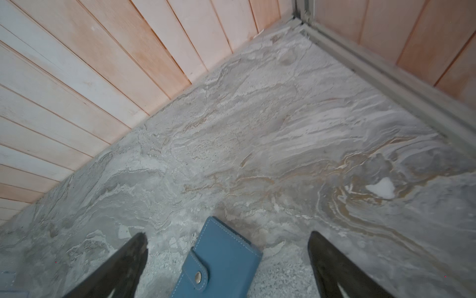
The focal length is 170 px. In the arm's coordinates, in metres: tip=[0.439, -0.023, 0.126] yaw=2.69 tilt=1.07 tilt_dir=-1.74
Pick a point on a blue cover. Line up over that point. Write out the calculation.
Blue cover: at (225, 258)
Spot straight below the gripper: (271, 245)
Gap right in the image ≈ -0.046 m
Gap up in the image ≈ -0.011 m
Image right, in the arm's axes = (cos(yaw), sin(yaw)) = (cos(2.69), sin(2.69)) = (-0.900, 0.436)
Image up, in the arm's axes = (-sin(yaw), cos(yaw)) = (-0.436, -0.900)
Move = gap right × image right + gap up × image up = -0.046 × (-0.900, 0.436) + (-0.011) × (-0.436, -0.900) = (0.046, -0.010) m
Target = tip + move = (0.439, -0.023) + (0.046, -0.010) = (0.485, -0.033) m
Distance to move = √(0.046² + (-0.010)²) = 0.047 m
Lined up to begin with (within 0.02 m)? 0.047 ≥ 0.02, so no
